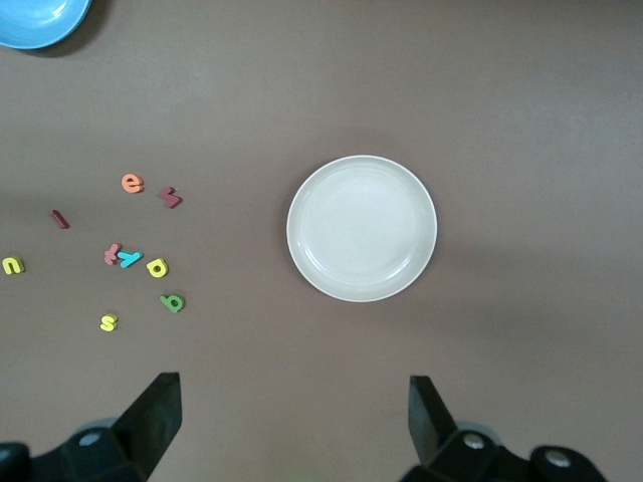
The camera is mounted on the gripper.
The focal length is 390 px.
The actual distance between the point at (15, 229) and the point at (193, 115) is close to 12.6 inches.
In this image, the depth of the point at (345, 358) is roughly 23.1 inches.
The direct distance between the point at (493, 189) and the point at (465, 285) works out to 5.5 inches.
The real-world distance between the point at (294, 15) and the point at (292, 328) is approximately 16.7 inches.
